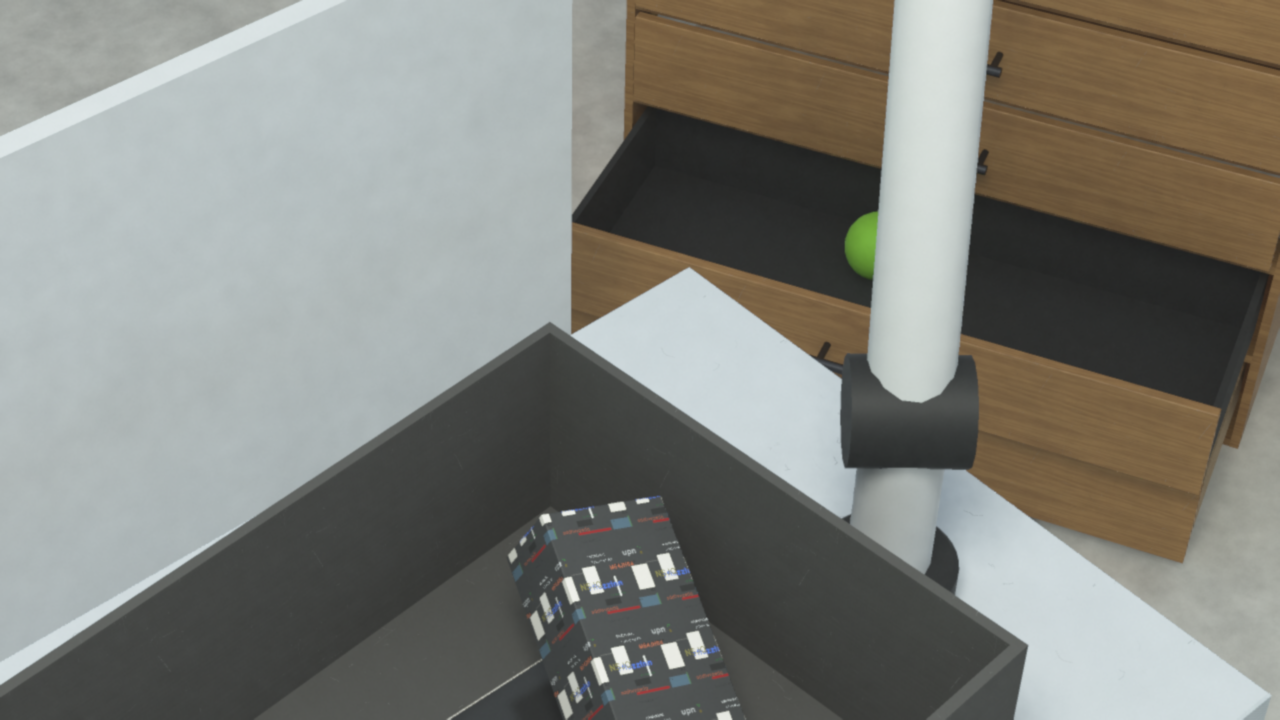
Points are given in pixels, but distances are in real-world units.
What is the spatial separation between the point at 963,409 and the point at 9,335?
0.662 metres

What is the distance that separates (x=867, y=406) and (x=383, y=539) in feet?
1.082

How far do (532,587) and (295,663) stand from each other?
0.168 meters

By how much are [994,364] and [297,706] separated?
1.091 metres

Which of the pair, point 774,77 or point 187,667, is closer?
point 187,667

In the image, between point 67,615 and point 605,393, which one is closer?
point 605,393

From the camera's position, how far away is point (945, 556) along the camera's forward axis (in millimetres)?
1669

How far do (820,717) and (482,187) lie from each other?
22.56 inches

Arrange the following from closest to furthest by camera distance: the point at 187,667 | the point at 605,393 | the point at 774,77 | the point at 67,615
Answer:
the point at 187,667 < the point at 605,393 < the point at 67,615 < the point at 774,77

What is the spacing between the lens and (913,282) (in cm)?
149.8

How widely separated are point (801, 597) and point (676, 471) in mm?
117

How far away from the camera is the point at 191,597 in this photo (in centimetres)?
147.7

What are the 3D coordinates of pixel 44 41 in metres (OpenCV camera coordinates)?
(-0.796, -0.426, 3.266)

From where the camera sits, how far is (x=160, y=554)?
6.340 ft

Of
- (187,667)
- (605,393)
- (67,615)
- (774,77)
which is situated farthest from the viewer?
(774,77)

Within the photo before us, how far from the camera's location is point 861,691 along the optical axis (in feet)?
5.156

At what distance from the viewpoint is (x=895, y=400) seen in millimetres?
1539

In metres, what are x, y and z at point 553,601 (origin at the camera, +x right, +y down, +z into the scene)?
(-0.055, 0.152, 1.541)

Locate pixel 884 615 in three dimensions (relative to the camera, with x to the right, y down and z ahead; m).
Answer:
(0.151, 0.158, 1.511)

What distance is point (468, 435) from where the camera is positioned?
161.5 cm

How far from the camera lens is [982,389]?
2.522 m

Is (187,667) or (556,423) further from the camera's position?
(556,423)

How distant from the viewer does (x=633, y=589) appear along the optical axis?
154.1 centimetres
